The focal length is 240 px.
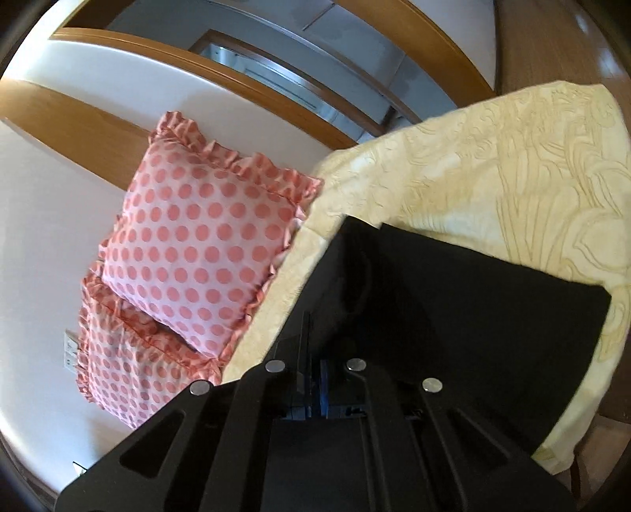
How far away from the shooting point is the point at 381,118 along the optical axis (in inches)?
77.23

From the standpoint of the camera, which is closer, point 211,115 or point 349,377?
point 349,377

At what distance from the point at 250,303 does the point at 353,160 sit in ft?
0.99

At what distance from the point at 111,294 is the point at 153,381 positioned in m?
0.25

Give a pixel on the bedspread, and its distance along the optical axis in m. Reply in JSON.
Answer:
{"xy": [492, 169], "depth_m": 0.120}

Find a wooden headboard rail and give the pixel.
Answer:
(79, 130)

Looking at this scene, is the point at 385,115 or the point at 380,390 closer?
the point at 380,390

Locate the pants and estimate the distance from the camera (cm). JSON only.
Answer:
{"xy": [453, 307], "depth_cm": 11.2}

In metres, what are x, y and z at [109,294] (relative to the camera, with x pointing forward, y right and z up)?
(0.461, -0.532, -0.099)

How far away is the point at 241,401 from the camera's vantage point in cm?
6.1

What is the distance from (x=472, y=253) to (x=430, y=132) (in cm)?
14.4

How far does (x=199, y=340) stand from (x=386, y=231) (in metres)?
0.44

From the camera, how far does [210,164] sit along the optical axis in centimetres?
42.6

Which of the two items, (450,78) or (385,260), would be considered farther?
(450,78)

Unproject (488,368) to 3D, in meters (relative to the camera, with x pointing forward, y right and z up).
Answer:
(0.081, 0.080, -0.052)

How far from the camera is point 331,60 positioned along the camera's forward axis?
2.894 ft

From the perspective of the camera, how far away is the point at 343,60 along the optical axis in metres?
0.84

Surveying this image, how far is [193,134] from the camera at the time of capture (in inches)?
18.12

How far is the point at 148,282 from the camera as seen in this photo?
1.300 feet

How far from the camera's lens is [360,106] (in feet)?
6.16
